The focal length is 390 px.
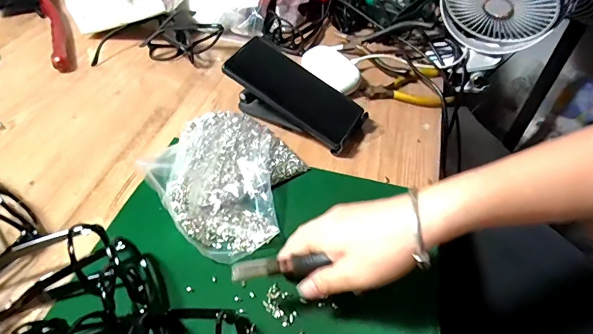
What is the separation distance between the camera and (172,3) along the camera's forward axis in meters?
0.59

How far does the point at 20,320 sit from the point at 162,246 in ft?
0.41

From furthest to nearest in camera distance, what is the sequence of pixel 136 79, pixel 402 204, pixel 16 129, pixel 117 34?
1. pixel 117 34
2. pixel 136 79
3. pixel 16 129
4. pixel 402 204

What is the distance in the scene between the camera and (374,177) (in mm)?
436

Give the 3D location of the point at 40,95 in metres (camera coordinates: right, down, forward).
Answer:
(-0.343, -0.096, 0.527)

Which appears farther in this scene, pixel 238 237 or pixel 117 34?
pixel 117 34

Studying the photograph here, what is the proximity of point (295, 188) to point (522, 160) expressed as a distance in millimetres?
225

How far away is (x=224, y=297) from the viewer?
0.34 meters

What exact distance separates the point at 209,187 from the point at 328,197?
12.4 cm

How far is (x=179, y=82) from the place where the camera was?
1.807 ft

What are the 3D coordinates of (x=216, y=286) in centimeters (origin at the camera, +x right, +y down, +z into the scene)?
(-7.0, 10.5, 34.6)

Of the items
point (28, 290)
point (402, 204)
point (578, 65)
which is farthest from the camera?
point (578, 65)

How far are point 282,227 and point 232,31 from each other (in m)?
0.38

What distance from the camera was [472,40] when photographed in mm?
601

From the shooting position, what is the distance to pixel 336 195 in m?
0.42

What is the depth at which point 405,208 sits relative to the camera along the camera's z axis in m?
0.27

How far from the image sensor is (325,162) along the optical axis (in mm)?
453

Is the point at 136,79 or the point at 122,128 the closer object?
the point at 122,128

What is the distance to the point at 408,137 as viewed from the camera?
482mm

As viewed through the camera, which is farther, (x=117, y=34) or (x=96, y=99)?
(x=117, y=34)

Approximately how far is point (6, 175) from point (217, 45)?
33.1 cm

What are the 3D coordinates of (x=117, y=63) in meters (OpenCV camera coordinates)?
(-0.263, -0.153, 0.578)

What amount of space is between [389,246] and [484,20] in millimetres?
468
